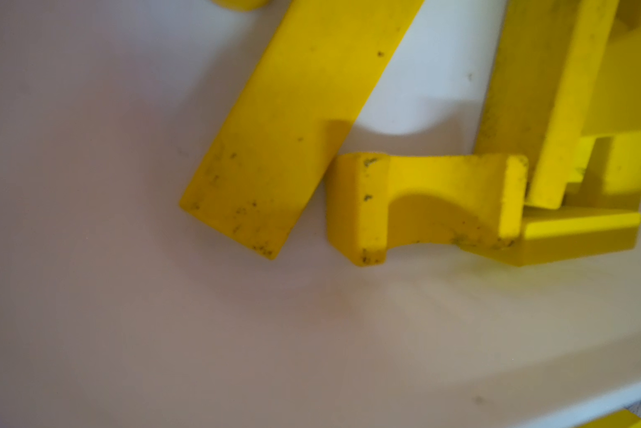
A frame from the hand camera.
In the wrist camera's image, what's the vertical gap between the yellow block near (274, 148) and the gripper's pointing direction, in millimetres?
up 76

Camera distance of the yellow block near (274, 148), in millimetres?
75

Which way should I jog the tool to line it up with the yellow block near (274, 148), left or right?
left

